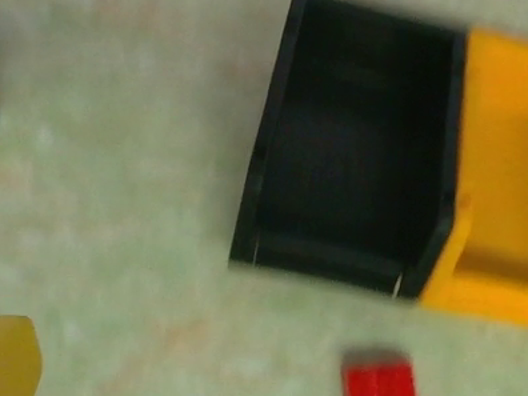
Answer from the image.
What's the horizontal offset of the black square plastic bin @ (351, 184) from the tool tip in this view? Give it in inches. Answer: right: 1.5in
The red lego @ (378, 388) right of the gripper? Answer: yes
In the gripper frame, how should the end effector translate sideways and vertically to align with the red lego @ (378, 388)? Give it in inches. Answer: right: 1.9in / down: 8.3in
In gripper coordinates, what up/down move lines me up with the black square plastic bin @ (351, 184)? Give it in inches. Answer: down: 5.3in
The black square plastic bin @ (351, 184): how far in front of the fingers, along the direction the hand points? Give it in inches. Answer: around 9.8in
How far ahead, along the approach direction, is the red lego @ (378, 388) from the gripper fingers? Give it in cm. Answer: around 13.8cm
